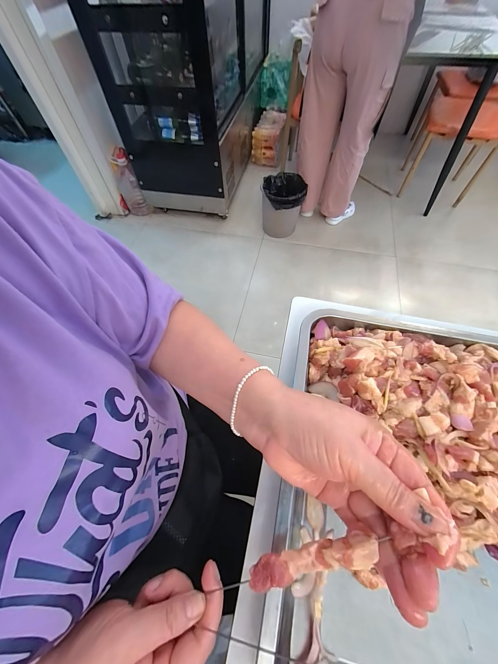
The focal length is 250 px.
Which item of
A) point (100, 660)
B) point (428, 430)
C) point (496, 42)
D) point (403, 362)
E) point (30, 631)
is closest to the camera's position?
point (30, 631)

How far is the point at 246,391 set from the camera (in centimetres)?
20.7

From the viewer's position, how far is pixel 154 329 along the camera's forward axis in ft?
0.871

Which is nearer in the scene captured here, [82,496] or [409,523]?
[409,523]

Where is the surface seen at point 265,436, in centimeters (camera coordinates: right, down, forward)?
(1.3, 8.2, 19.3)

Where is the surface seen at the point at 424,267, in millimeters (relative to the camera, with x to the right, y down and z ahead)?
(1025, -378, 1476)

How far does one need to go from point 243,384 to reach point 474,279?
182.4 cm

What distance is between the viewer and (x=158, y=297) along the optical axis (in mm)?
278

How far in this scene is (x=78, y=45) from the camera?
3.542 ft

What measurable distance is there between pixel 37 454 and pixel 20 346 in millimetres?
69

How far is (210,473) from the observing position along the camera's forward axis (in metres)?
0.417

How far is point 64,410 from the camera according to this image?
161 millimetres

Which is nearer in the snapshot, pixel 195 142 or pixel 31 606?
pixel 31 606

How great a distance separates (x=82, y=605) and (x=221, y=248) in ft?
5.090

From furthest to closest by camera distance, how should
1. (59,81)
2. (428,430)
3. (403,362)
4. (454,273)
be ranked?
(454,273) → (59,81) → (403,362) → (428,430)

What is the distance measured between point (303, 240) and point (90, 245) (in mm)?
1695

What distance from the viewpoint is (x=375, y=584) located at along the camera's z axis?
224 mm

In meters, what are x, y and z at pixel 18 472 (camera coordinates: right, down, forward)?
(-0.140, 0.085, 0.146)

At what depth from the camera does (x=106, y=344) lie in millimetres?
224

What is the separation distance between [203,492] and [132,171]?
1.763 m

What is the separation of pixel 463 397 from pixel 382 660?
24.2 cm

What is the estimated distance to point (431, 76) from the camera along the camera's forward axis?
5.967ft

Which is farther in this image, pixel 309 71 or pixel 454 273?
pixel 454 273
